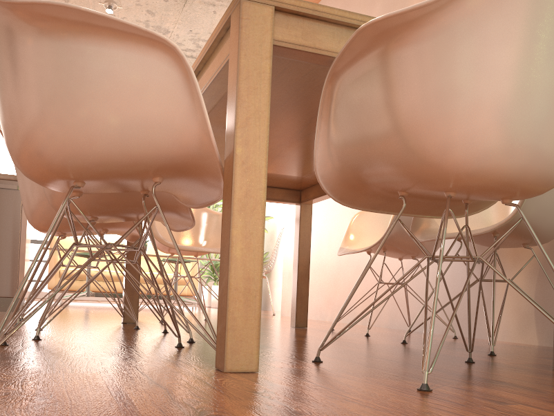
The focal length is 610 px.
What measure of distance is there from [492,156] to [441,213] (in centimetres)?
50

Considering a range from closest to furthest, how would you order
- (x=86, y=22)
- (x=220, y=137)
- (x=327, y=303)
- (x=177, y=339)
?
(x=86, y=22) < (x=177, y=339) < (x=220, y=137) < (x=327, y=303)

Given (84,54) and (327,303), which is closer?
(84,54)

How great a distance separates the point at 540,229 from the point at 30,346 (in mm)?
1766

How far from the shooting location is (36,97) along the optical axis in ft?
4.37

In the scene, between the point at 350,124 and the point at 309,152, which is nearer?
the point at 350,124

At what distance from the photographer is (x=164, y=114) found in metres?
1.37

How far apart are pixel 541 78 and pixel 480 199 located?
310 mm

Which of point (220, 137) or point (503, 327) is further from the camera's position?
point (503, 327)

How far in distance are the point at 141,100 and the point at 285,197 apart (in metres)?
2.16

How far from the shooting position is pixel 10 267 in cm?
401

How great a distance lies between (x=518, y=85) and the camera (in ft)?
3.99

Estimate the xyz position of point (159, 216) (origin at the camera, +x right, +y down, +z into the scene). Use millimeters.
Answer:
(-426, 33, 2230)

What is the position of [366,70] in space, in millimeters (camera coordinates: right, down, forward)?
(196, -296, 1375)

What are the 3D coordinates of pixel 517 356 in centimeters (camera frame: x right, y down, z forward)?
(80, 49, 197)

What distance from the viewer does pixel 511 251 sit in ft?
9.63

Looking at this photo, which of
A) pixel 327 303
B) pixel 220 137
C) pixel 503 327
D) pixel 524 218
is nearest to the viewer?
pixel 524 218

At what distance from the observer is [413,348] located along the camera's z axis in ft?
7.08

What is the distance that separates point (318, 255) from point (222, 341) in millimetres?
3892

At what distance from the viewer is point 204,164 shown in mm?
1425

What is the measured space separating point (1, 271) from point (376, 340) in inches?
104

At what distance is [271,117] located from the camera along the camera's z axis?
2164 millimetres

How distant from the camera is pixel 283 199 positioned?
3478 mm
